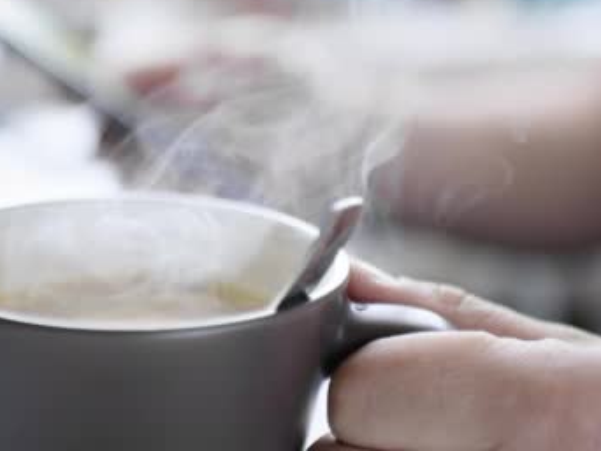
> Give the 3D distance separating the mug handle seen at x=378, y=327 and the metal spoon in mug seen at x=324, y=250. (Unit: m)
0.023
